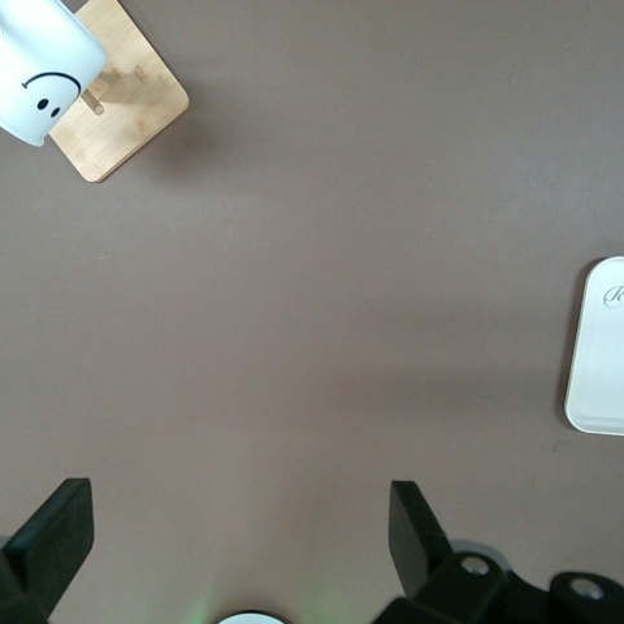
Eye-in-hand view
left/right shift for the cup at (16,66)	159 mm left
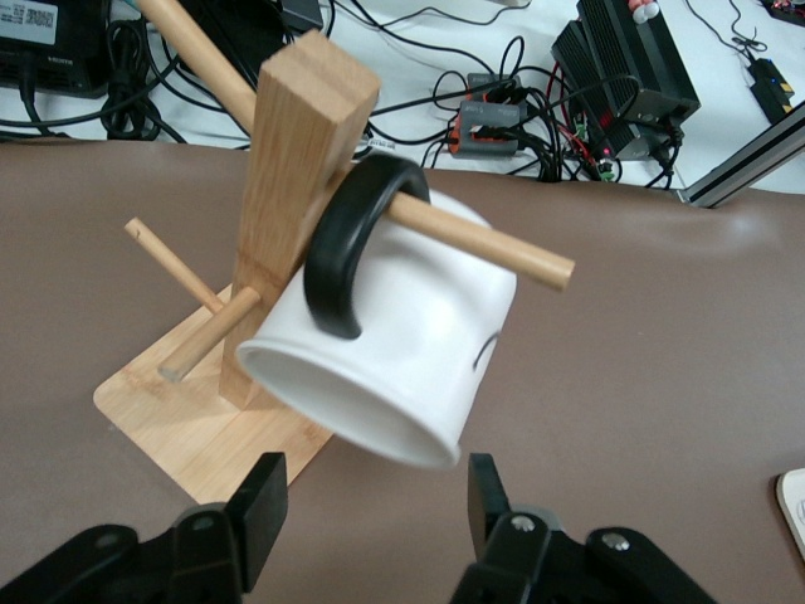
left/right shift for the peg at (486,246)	34 mm right
